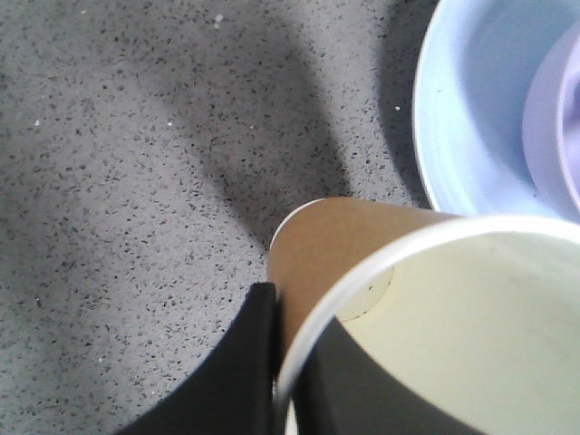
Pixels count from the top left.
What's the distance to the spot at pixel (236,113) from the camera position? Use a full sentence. The spot at pixel (236,113) has a depth from the camera of 22.9 cm.
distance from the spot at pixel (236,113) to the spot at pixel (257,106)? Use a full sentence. distance from the spot at pixel (236,113) to the spot at pixel (257,106) is roughly 1.2 cm
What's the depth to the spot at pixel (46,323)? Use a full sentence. As far as I can tell, the spot at pixel (46,323) is 22.0 cm from the camera.
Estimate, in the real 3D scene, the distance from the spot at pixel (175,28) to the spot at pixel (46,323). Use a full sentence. Going straight from the spot at pixel (175,28) to the spot at pixel (46,323) covers 15.9 cm.
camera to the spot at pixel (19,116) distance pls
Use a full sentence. The camera sees the spot at pixel (19,116) at a depth of 21.7 cm.
